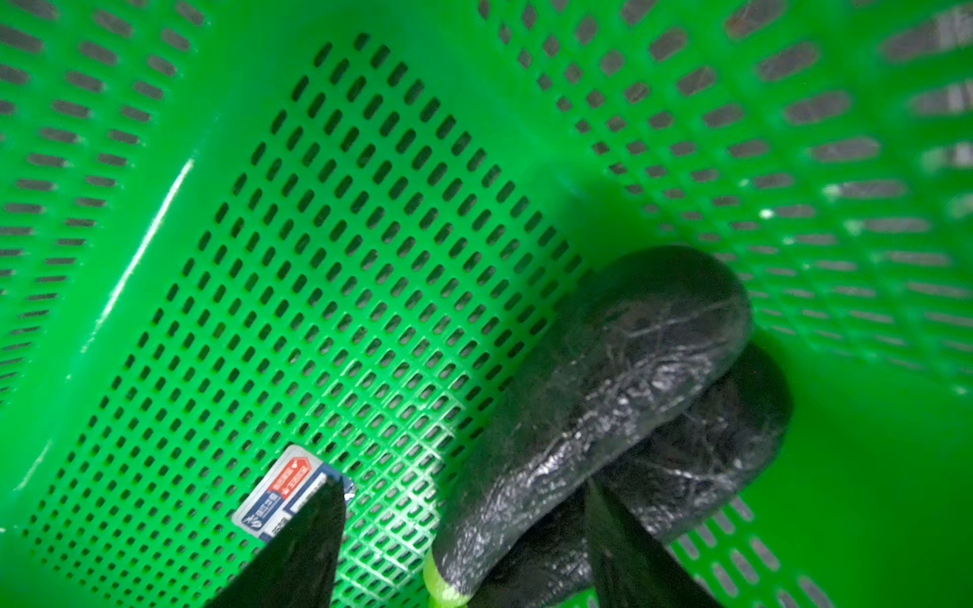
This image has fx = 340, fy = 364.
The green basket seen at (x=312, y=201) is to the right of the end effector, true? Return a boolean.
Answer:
false
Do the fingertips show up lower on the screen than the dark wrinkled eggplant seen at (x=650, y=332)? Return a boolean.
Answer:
True.
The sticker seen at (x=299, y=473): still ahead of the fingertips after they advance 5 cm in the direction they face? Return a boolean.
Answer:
false
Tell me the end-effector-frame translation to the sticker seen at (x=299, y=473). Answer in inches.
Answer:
You'd move 2.9 in left, 1.4 in down and 1.4 in forward.
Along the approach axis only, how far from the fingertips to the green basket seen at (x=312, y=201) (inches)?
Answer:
Something like 1.9 in.
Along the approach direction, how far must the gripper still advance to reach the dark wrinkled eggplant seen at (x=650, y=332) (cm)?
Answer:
1.2 cm ahead.
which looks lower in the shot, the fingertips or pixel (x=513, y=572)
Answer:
Pixel (x=513, y=572) is lower in the shot.
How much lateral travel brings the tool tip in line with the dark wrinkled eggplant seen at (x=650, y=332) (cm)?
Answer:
Maybe 4.6 cm right.
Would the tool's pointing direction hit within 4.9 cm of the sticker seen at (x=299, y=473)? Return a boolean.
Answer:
false
